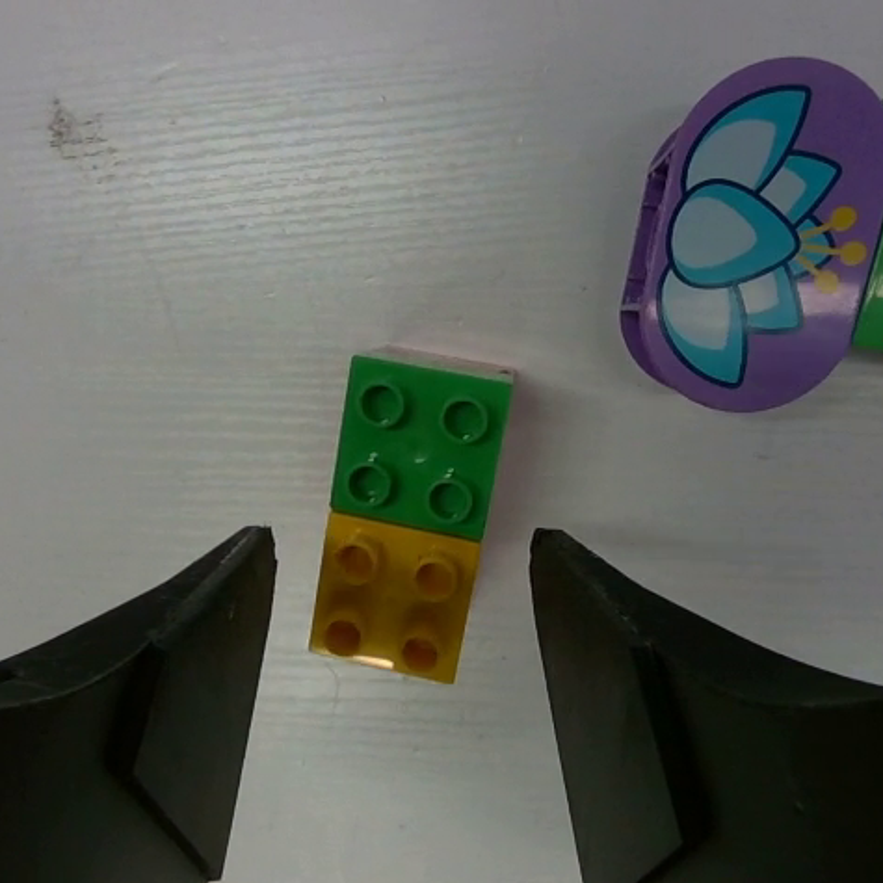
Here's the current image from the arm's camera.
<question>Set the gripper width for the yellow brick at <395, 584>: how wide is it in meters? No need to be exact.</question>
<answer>0.03 meters</answer>
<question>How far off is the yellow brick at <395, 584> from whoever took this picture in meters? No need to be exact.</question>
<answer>0.15 meters</answer>
